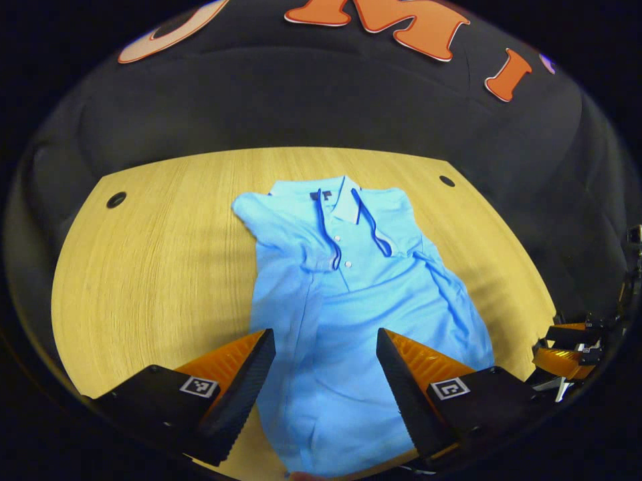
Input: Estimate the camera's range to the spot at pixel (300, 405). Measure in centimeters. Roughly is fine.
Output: approx. 16 centimeters
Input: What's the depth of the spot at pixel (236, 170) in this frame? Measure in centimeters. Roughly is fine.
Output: approx. 41 centimeters
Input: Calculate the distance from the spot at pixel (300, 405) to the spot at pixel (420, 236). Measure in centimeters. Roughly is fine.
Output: approx. 33 centimeters
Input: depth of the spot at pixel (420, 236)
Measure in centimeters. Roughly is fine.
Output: approx. 33 centimeters
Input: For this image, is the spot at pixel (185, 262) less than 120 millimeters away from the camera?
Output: no
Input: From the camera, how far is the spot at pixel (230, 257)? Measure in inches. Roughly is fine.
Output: approx. 11 inches
